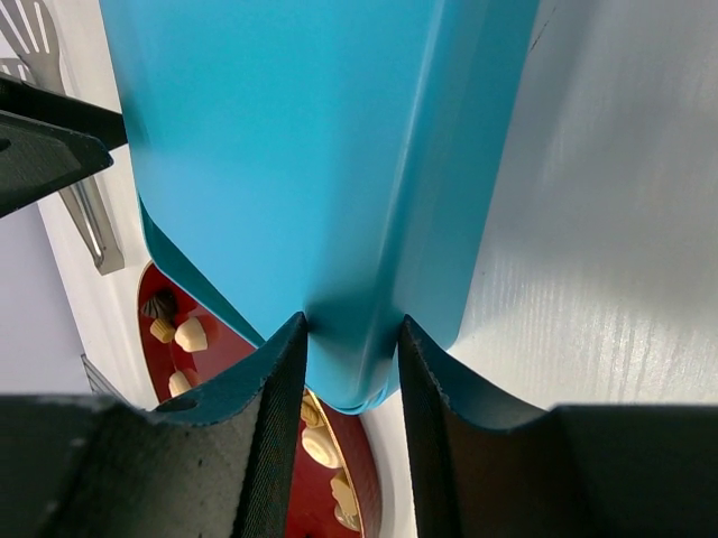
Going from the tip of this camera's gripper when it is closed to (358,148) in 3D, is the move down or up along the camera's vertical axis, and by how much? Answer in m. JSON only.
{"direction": "up", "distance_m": 0.047}

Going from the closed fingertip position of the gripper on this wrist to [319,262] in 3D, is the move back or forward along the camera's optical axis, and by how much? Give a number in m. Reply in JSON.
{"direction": "back", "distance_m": 0.021}

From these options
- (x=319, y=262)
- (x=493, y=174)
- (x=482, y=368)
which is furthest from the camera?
(x=482, y=368)

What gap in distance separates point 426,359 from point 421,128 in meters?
0.051

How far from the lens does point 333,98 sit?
0.106 meters

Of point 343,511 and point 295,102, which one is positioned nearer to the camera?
point 295,102

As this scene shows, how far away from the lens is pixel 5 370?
0.729 meters

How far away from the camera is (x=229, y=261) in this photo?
16.7cm

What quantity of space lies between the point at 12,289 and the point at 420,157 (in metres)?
0.846

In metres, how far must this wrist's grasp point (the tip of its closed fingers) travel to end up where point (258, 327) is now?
0.040

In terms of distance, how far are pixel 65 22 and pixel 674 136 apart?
0.479 m

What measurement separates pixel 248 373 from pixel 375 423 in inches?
7.31

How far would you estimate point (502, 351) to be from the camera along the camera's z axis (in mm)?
186

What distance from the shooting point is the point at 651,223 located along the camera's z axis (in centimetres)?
13.4

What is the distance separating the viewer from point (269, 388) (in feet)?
0.272

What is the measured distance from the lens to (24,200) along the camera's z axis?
18.0 centimetres

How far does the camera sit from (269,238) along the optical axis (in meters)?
0.142

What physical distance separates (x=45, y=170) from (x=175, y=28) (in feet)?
0.276

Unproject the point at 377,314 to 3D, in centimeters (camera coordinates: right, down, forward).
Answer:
(0.5, 1.3, 12.1)

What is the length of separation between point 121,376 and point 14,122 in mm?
576

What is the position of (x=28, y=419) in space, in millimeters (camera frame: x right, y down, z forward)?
(-25, 12, 33)

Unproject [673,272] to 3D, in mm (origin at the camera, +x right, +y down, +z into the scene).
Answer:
(97, 1, 134)

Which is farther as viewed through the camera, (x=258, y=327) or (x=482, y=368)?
(x=482, y=368)

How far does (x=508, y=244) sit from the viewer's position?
0.552 feet

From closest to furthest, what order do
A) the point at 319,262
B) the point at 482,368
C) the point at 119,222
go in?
the point at 319,262 → the point at 482,368 → the point at 119,222

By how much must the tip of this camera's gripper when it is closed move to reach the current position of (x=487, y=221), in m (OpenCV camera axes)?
(0.052, -0.036, 0.021)
